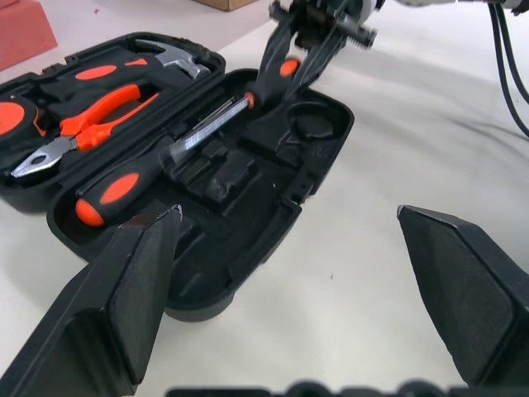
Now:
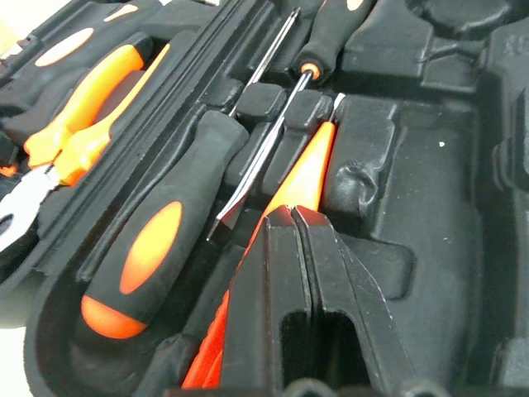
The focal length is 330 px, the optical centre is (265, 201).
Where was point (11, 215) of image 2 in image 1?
[45, 156]
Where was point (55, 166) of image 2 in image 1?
[76, 138]
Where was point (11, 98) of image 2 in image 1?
[54, 92]
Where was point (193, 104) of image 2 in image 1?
[160, 130]
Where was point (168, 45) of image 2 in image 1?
[158, 93]
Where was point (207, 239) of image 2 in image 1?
[147, 195]
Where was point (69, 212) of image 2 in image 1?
[80, 162]
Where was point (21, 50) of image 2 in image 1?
[66, 63]
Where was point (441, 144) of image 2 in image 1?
[274, 185]
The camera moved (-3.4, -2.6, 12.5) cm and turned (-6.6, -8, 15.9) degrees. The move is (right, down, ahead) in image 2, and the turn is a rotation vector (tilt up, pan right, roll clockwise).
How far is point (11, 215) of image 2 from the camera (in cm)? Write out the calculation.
Match in image 1: (45, 156)
Lens distortion: small
Corrected for the turn = (45, 156) rotated by (6.6, 8, -15.9) degrees = (95, 174)
Disparity in x = 95 − 11 = 84 px
Pixels from centre = 95 − 265 = -170 px
Depth = (focal length × move right − pixels from centre × move ahead) ÷ disparity = (330 × (-3.4) − (-170) × 12.5) ÷ 84 = (-1122 − (-2125)) ÷ 84 = 1003 ÷ 84 = 11.9 cm
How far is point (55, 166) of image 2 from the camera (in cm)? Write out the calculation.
Match in image 1: (76, 138)
Lens distortion: small
Corrected for the turn = (76, 138) rotated by (6.6, 8, -15.9) degrees = (115, 150)
Disparity in x = 115 − 55 = 60 px
Pixels from centre = 115 − 265 = -150 px
Depth = (focal length × move right − pixels from centre × move ahead) ÷ disparity = (330 × (-3.4) − (-150) × 12.5) ÷ 60 = (-1122 − (-1875)) ÷ 60 = 753 ÷ 60 = 12.6 cm
